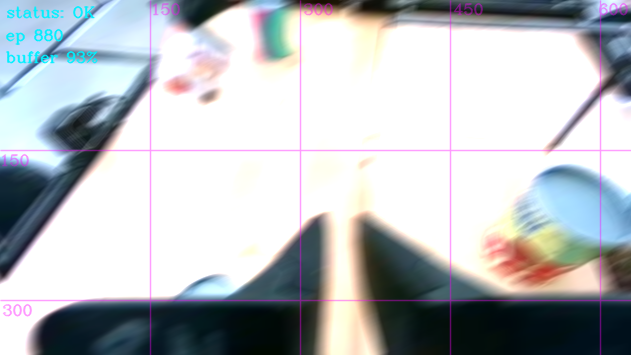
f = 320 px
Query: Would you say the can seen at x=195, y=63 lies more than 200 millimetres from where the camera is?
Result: Yes.
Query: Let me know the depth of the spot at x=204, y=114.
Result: 459 millimetres.
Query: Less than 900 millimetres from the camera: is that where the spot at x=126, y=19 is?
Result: No.
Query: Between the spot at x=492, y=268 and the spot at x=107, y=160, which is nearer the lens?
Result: The spot at x=492, y=268.
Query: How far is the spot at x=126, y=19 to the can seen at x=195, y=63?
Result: 2556 millimetres.
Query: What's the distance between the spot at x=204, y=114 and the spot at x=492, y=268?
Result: 399 millimetres.
